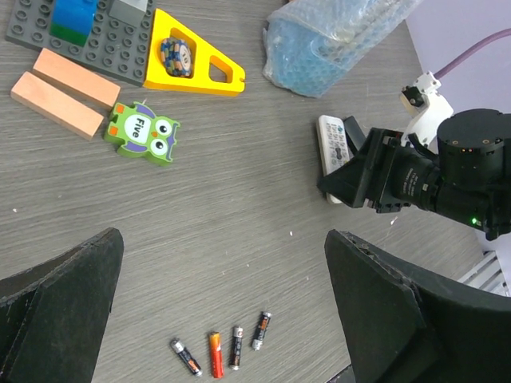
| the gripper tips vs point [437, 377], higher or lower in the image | Higher |
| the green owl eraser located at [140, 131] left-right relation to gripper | Left |
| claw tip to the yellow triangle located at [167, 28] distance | 13.0 inches |
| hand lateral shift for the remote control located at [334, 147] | Right by 5.8 inches |
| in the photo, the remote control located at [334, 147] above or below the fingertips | Above |
